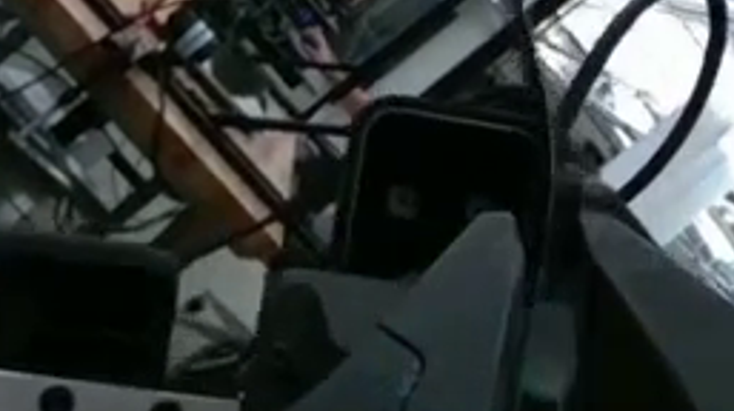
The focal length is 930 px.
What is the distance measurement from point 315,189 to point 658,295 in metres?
1.86

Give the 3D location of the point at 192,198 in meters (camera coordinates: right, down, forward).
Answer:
(-0.283, -0.016, 1.580)

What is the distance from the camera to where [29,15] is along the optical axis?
4.906 feet

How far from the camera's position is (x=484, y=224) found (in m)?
0.10

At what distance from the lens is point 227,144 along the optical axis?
169.9cm

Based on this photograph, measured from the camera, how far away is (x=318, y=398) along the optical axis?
0.07 metres

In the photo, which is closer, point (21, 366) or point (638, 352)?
point (638, 352)

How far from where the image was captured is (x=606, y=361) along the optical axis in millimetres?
89

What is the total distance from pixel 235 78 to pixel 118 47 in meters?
0.35

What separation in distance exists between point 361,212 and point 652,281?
5.86 inches

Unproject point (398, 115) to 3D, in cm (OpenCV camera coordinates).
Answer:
(0.8, -2.2, 22.8)

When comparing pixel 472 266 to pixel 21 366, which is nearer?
pixel 472 266

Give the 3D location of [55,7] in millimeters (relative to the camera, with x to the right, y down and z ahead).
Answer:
(-487, -316, 1493)

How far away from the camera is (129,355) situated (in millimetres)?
206

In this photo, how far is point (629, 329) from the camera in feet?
0.26

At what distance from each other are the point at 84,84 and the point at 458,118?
140.7 centimetres

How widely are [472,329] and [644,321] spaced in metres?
0.01

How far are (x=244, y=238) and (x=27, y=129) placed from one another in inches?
51.65

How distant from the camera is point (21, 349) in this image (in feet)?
0.65

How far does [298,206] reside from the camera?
1.79 m
